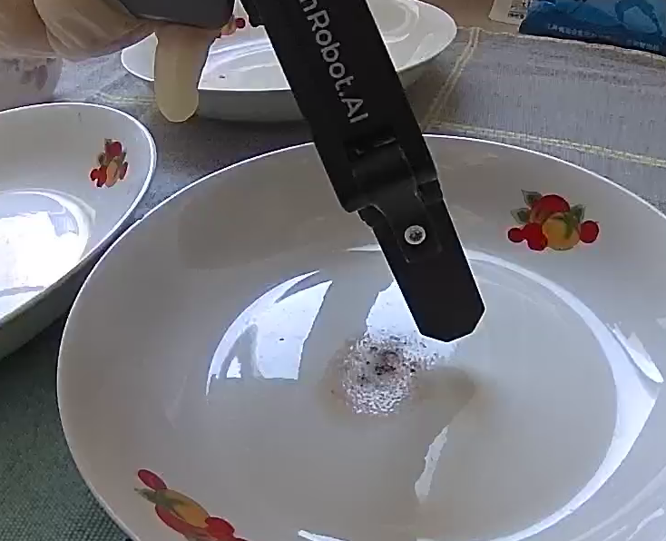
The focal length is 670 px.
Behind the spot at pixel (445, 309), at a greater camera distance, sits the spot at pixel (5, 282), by 7 centimetres.
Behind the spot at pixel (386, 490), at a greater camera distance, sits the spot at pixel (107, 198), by 10 centimetres.
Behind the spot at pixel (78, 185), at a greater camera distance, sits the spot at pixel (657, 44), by 13 centimetres.
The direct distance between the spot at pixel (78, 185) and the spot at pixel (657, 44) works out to 38 centimetres.
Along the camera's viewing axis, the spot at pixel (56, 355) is 21 centimetres out.
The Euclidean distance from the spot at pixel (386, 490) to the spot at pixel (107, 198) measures 17 centimetres.
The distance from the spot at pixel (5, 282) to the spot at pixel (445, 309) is 17 centimetres.
